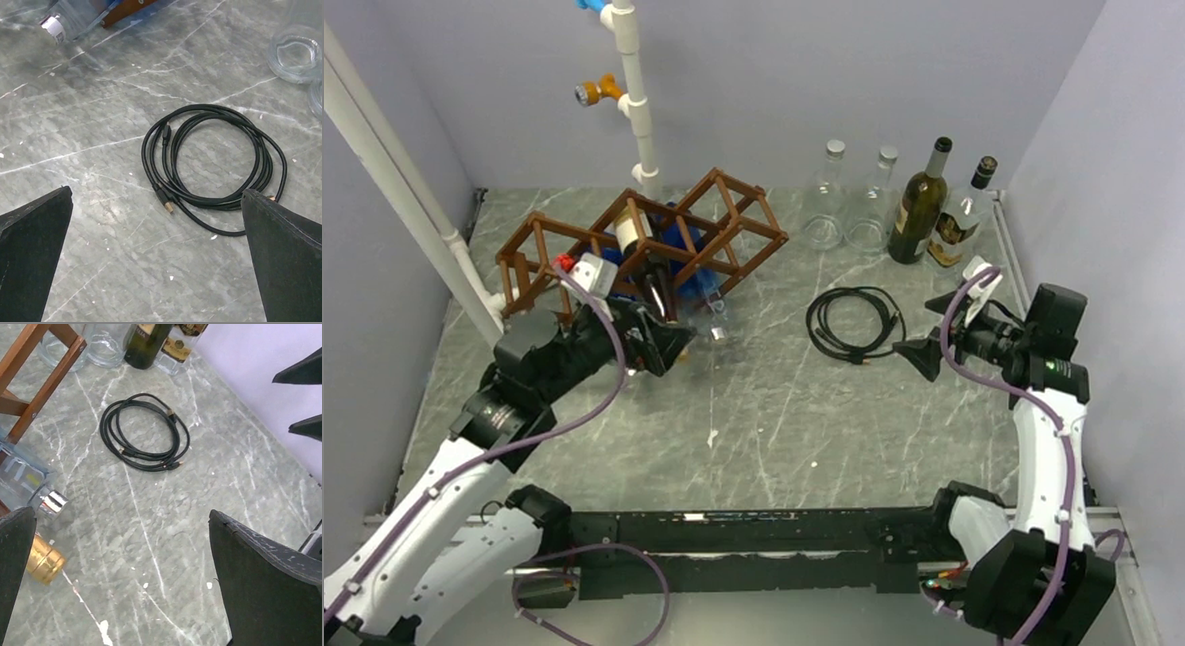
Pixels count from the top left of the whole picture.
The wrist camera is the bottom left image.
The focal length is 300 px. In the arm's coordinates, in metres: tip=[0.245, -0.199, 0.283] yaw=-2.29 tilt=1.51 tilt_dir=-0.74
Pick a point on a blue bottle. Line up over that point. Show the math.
Blue bottle: pixel (1, 461)
Going straight down, the gripper lands at: (43, 617)
Offset right in the image ≈ -0.082 m
Offset up in the image ≈ 0.130 m
Image right, in the arm's axes = (cos(yaw), sin(yaw)) = (cos(-2.29), sin(-2.29)) = (-0.659, -0.752)
Image up, in the arm's axes = (-sin(yaw), cos(yaw)) = (0.752, -0.659)
Move = offset right · image right + offset up · image up = -0.082 · (-0.659, -0.752) + 0.130 · (0.752, -0.659) = (0.152, -0.024) m
Goal = tip + move = (0.245, -0.199) + (0.152, -0.024) = (0.397, -0.223) m
Length of the move = √(0.152² + (-0.024)²) = 0.154 m
Lined up before moving (within 0.02 m)? 0.154 ≥ 0.02, so no
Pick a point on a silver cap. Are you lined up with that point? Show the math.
Silver cap: pixel (54, 501)
Going straight down, the gripper lands at: (43, 617)
Offset right in the image ≈ -0.019 m (as if seen from straight overhead; perspective puts the point's pixel right of the landing spot)
Offset up in the image ≈ 0.104 m
Image right, in the arm's axes = (cos(yaw), sin(yaw)) = (cos(-2.29), sin(-2.29)) = (-0.659, -0.752)
Image up, in the arm's axes = (-sin(yaw), cos(yaw)) = (0.752, -0.659)
Move = offset right · image right + offset up · image up = -0.019 · (-0.659, -0.752) + 0.104 · (0.752, -0.659) = (0.091, -0.054) m
Goal = tip + move = (0.245, -0.199) + (0.091, -0.054) = (0.336, -0.253) m
Length of the move = √(0.091² + (-0.054)²) = 0.106 m
Lined up (within 0.02 m)? 0.106 ≥ 0.02, so no
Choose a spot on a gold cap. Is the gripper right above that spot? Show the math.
Gold cap: pixel (45, 560)
Going straight down, the gripper lands at: (43, 617)
Offset right in the image ≈ -0.022 m
Offset up in the image ≈ 0.016 m
Image right, in the arm's axes = (cos(yaw), sin(yaw)) = (cos(-2.29), sin(-2.29)) = (-0.659, -0.752)
Image up, in the arm's axes = (-sin(yaw), cos(yaw)) = (0.752, -0.659)
Move = offset right · image right + offset up · image up = -0.022 · (-0.659, -0.752) + 0.016 · (0.752, -0.659) = (0.027, 0.006) m
Goal = tip + move = (0.245, -0.199) + (0.027, 0.006) = (0.272, -0.193) m
Length of the move = √(0.027² + 0.006²) = 0.028 m
Lined up (within 0.02 m)? 0.028 ≥ 0.02, so no
